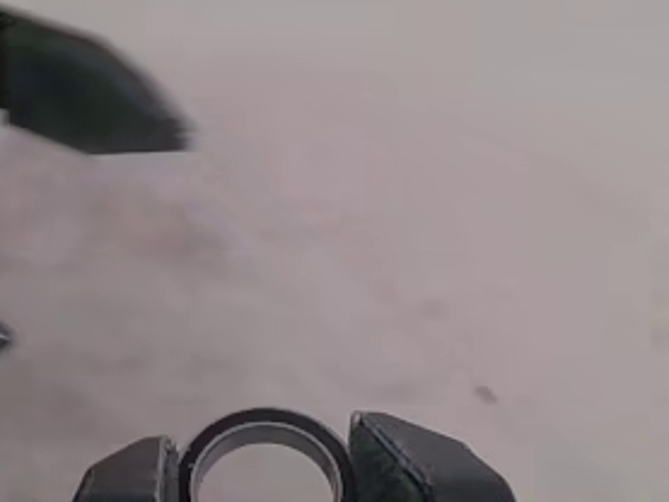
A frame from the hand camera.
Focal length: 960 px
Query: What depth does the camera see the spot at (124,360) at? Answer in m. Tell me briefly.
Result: Somewhere near 0.248 meters.
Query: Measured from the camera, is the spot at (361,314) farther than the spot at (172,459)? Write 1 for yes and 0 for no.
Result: 1
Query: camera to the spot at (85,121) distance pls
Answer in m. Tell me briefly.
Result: Approximately 0.221 meters.
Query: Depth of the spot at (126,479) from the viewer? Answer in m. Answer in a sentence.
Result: The camera is 0.083 meters from the spot at (126,479).
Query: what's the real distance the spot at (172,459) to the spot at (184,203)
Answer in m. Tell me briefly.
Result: approx 0.222 meters
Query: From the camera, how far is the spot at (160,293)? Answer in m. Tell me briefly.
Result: 0.270 meters, roughly.
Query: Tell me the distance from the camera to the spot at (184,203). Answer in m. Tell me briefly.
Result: About 0.307 meters from the camera.
